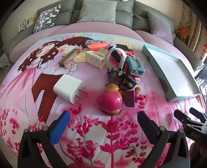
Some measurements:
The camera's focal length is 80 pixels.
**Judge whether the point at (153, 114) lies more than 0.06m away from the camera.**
yes

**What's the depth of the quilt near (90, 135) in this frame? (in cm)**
10.1cm

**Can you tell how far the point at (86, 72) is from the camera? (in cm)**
17.5cm

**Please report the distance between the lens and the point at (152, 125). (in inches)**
2.7in

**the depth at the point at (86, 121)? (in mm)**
114mm

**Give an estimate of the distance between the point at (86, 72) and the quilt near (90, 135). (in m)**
0.132m

